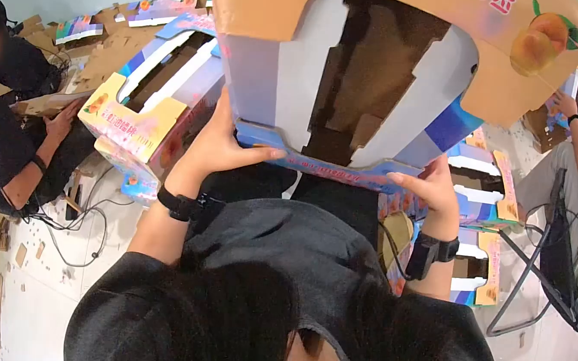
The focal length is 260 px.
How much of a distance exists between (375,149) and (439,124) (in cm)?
9.0

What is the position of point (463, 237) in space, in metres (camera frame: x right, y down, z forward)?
(0.551, 0.179, 0.688)

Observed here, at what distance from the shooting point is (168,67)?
0.58 meters

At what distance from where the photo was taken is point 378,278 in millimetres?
425

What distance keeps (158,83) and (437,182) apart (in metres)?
0.61

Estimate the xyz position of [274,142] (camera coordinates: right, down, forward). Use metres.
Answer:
(-0.018, -0.049, 0.334)

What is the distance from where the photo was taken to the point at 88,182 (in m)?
0.91

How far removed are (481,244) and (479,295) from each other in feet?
0.55

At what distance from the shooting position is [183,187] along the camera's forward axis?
33.9cm

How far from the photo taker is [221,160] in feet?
1.14

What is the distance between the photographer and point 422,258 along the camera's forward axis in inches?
12.68

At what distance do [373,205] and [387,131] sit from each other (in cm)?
26.2

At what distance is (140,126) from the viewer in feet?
1.37

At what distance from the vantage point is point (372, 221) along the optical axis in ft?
1.58

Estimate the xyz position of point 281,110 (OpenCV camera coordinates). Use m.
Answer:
(-0.008, -0.074, 0.271)

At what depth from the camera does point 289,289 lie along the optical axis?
10.10 inches

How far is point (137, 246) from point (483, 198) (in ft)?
2.80
